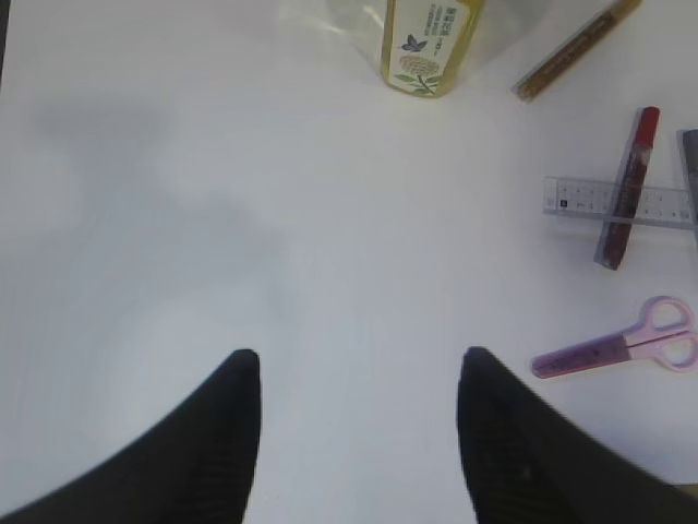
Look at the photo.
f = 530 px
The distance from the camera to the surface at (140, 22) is 44.5cm.
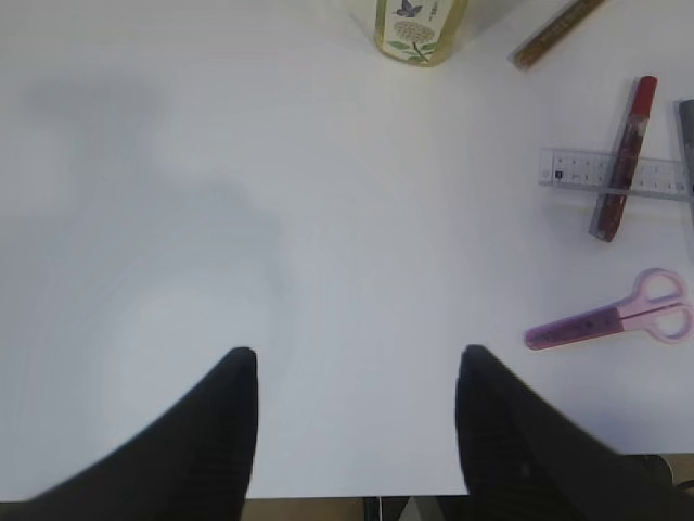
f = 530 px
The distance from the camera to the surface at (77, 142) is 41.2cm.
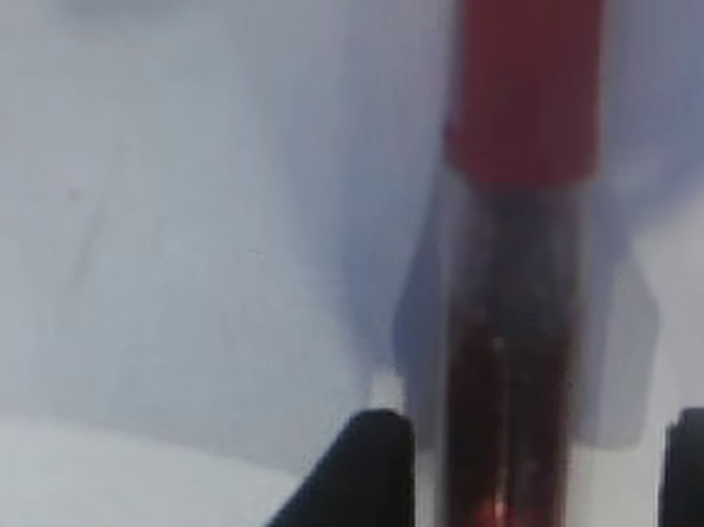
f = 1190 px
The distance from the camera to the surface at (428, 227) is 11.8cm.
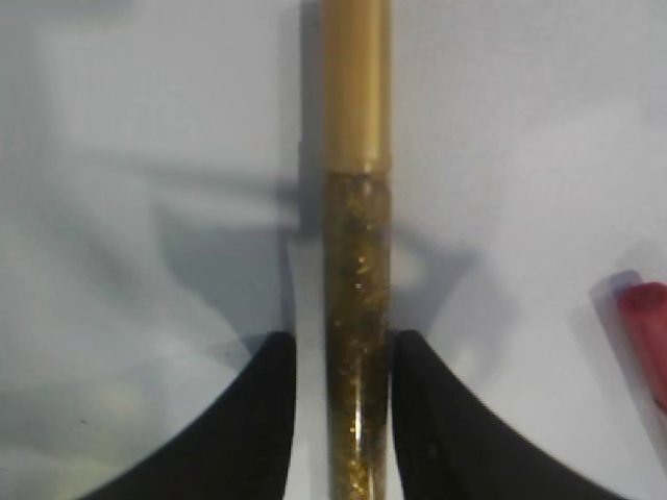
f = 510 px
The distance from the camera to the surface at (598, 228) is 11.7cm.
